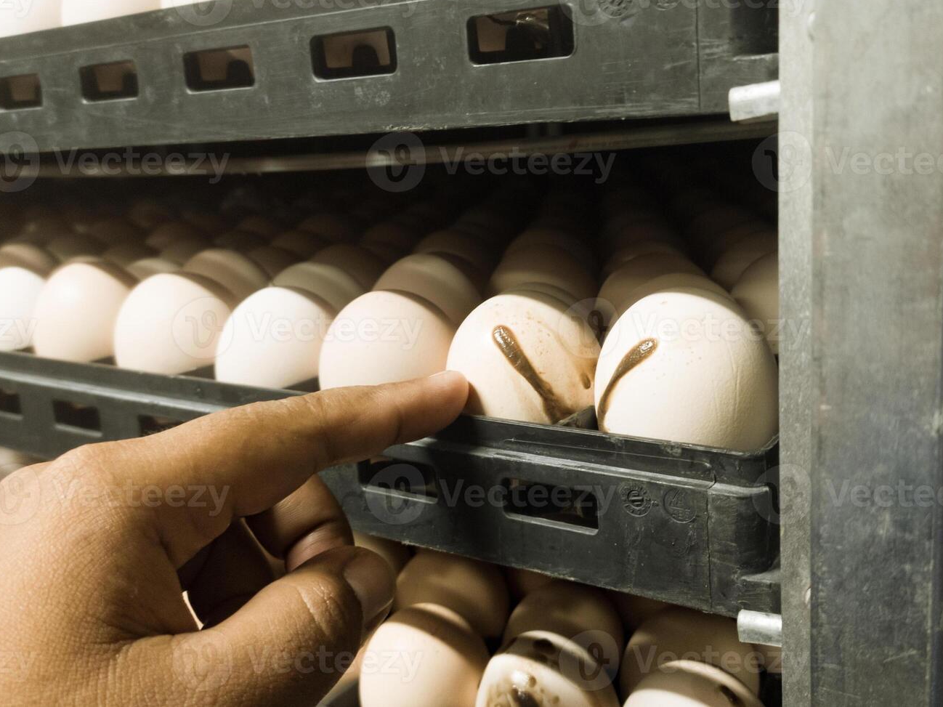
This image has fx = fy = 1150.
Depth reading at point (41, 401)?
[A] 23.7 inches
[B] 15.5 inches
B
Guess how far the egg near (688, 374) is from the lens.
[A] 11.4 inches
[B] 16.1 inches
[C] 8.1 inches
A
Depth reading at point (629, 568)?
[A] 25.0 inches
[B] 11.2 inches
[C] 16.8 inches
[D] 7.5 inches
B
